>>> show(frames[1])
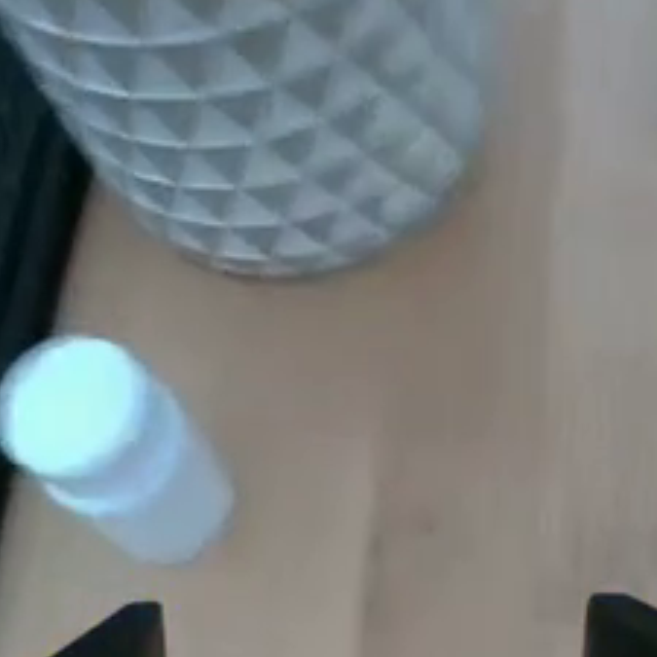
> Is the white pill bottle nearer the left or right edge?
left
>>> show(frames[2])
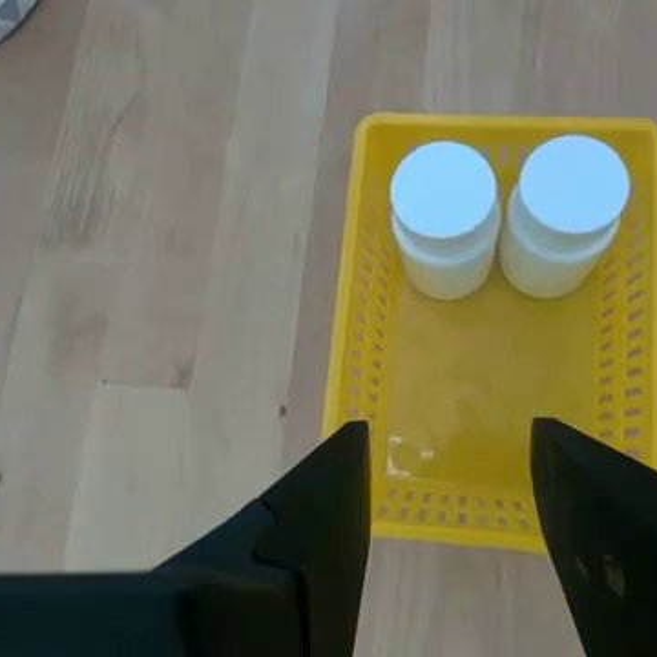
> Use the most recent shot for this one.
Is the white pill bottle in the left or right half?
right
